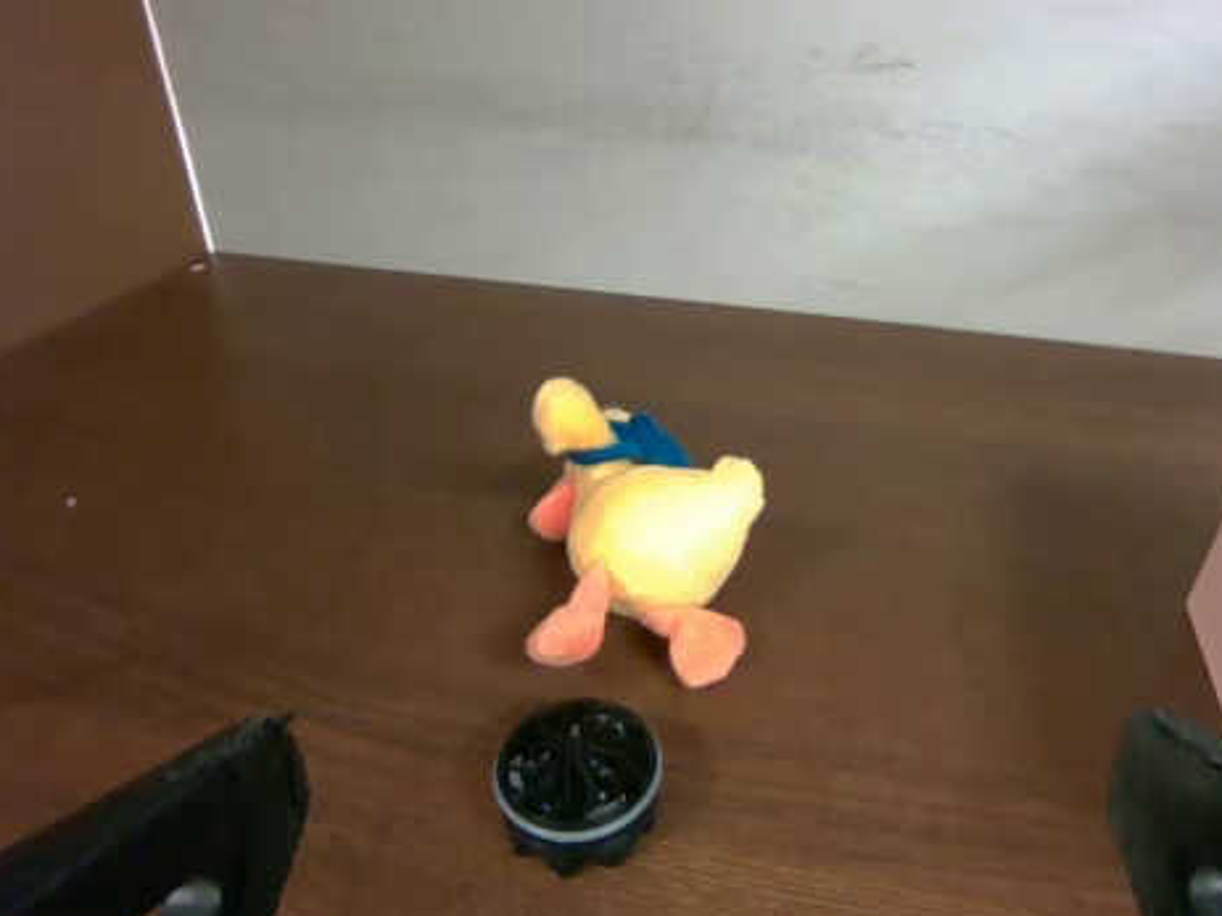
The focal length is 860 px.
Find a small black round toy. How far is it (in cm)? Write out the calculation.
Position in the image: (579, 772)
Edge pixels: (562, 702), (598, 862)
Apparent size = sqrt((598 - 562)**2 + (862 - 702)**2) = 164 px
True size ~ 5.0 cm
Distance from the camera = focal length * true size / apparent size = 860 * 5.0 / 164 = 26.2 cm
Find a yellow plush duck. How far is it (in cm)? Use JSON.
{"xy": [647, 516], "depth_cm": 32.3}
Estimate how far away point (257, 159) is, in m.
0.644
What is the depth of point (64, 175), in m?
0.564
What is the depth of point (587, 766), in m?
0.261
